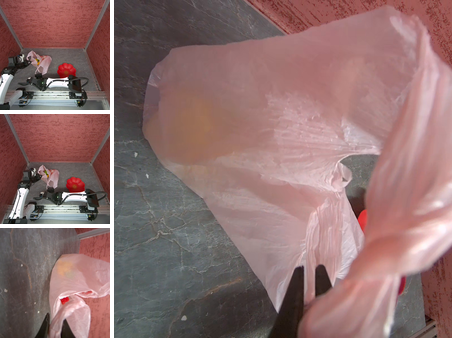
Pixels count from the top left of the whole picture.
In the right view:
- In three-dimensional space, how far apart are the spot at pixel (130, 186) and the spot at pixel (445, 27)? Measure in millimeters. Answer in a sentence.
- The actual distance between the spot at pixel (130, 186) and the spot at pixel (445, 27) is close to 701 millimeters.
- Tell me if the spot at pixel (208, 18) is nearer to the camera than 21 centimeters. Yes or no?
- No
